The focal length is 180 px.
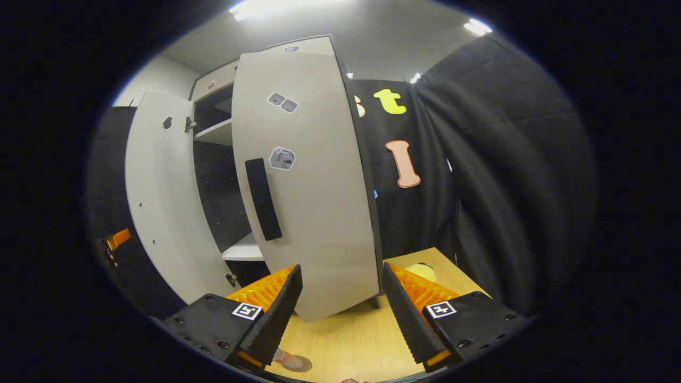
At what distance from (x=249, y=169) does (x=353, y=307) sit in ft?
1.965

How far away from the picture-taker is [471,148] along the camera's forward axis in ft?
2.223

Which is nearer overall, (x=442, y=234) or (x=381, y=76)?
(x=442, y=234)

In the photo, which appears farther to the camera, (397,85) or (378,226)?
(397,85)

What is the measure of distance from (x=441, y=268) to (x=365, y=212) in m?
0.584

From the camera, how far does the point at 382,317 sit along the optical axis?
1.370 feet

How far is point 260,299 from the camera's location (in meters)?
0.079

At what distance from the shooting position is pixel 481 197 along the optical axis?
2.145 feet

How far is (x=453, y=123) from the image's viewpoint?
756 millimetres

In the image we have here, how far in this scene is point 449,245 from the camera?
2.963 ft

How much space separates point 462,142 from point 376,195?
2.013ft

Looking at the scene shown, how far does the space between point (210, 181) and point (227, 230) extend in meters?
0.196

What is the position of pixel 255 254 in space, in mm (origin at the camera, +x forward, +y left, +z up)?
(413, 243, -188)

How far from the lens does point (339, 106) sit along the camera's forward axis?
32.4 centimetres

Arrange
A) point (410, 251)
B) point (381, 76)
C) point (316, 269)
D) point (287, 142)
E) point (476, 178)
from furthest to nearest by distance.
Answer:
point (381, 76) → point (410, 251) → point (476, 178) → point (316, 269) → point (287, 142)

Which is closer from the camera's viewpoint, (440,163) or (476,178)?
(476,178)

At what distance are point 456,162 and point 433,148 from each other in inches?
7.64

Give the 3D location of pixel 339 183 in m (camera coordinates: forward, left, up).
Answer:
(0.345, 0.003, 0.028)

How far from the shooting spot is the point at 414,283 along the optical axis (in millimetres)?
99

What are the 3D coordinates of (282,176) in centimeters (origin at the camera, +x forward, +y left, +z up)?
(30.6, 11.1, 4.0)

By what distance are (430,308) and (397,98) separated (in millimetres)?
1323

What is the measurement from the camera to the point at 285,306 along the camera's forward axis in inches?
3.43

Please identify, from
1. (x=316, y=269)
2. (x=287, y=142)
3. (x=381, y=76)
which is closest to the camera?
(x=287, y=142)
